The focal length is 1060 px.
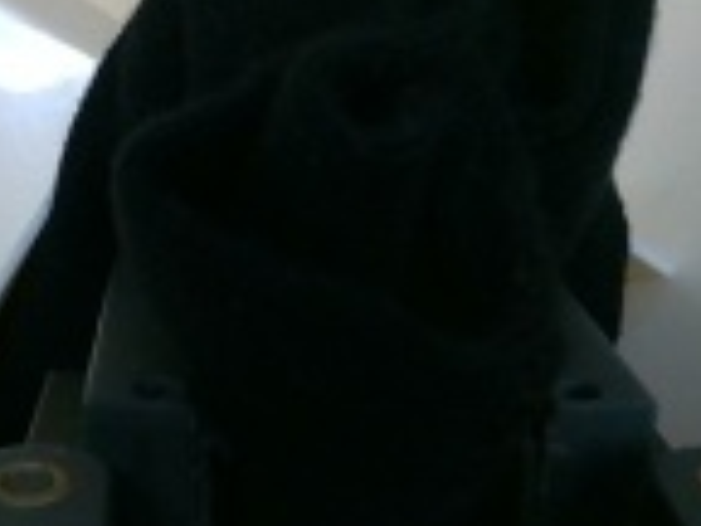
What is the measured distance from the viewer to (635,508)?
0.076m

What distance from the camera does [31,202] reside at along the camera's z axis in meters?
0.146

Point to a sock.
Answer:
[391, 31]

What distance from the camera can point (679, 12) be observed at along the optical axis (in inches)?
6.32

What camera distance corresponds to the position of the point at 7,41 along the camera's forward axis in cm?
14.5

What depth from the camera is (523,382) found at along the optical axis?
7.9 centimetres

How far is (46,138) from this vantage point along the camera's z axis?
146 mm

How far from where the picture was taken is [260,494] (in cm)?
8.0
